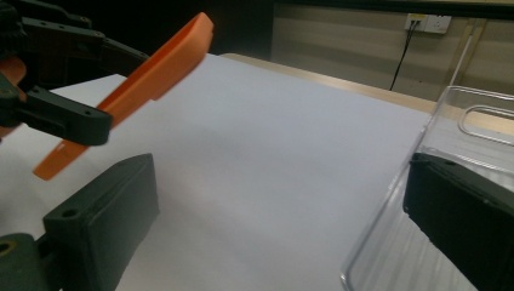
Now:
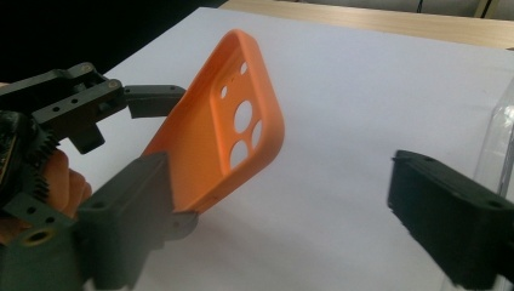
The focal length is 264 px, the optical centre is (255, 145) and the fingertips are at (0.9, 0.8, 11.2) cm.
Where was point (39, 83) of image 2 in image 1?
[43, 5]
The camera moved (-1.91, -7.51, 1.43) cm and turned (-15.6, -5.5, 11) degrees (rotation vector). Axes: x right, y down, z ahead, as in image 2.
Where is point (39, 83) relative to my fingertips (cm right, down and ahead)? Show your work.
In image 1: (43, 5)
Lens distortion: small
Corrected for the turn = (43, 5) rotated by (15.6, 5.5, -11) degrees = (18, -38)
Parallax in y = -38 - 83 = -121 px
Pixels from centre = -38 - 145 = -183 px
Depth = (focal length * move down - pixels from centre * move ahead) / parallax = (264 * (-7.51) - (-183) * 1.43) / (-121) = (-1982.64 - (-261.69)) / (-121) = -1720.95 / (-121) = 14.2 cm
Right of the camera ~ -11.8 cm
Down from the camera ~ -3.4 cm
From the fingertips = (right, down, depth) - fingertips = (-11.8, -3.4, 14.2) - (0.9, 0.8, 11.2) = (-12.7, -4.2, 3.0) cm
Between the fingers? no
